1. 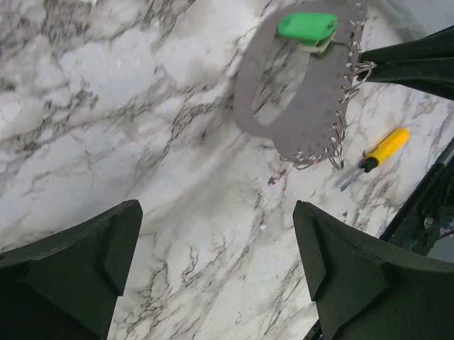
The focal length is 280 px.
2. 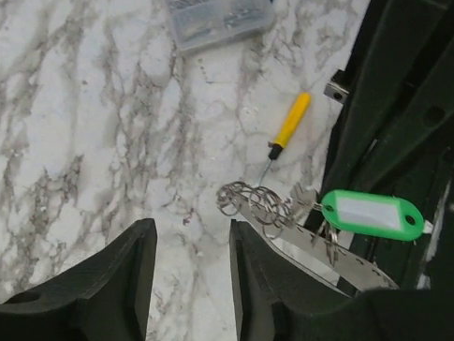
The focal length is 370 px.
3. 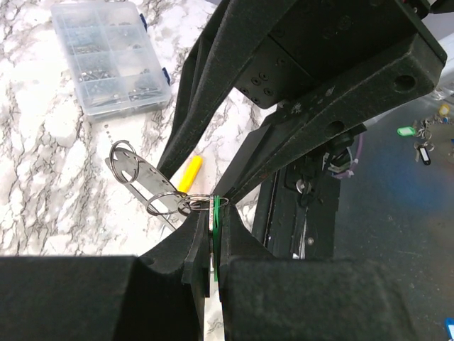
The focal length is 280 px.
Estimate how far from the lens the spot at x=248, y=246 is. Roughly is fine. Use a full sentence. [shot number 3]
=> The distance between the lens and the spot at x=248, y=246 is 9 centimetres.
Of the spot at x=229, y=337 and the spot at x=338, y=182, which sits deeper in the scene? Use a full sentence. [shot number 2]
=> Ranking the spot at x=229, y=337 and the spot at x=338, y=182 by depth, the farther comes out as the spot at x=229, y=337.
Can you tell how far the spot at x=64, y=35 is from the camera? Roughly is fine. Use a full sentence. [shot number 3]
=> The spot at x=64, y=35 lies at roughly 46 centimetres from the camera.
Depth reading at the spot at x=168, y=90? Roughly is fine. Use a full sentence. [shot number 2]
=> The camera is separated from the spot at x=168, y=90 by 51 centimetres.
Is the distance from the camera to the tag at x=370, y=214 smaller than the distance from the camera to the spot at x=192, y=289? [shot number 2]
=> Yes
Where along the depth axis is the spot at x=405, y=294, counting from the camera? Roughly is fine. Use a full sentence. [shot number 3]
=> The spot at x=405, y=294 appears at a camera distance of 50 centimetres.
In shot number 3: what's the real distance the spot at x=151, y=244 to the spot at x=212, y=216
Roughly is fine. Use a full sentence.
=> Taking depth into account, the spot at x=151, y=244 and the spot at x=212, y=216 are 31 centimetres apart.
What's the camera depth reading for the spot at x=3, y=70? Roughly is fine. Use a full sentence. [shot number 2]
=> Seen from the camera, the spot at x=3, y=70 lies at a depth of 52 centimetres.
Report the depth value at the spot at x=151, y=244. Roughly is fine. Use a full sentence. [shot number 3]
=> Relative to the camera, the spot at x=151, y=244 sits at a depth of 40 centimetres.
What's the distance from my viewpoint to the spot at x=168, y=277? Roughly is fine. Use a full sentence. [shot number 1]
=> Looking through the camera, the spot at x=168, y=277 is about 22 centimetres away.
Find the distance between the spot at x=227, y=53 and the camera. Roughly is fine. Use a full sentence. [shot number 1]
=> Along the camera's viewing axis, the spot at x=227, y=53 is 22 centimetres out.
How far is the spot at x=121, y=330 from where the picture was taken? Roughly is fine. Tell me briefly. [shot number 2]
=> The depth of the spot at x=121, y=330 is 9 centimetres.
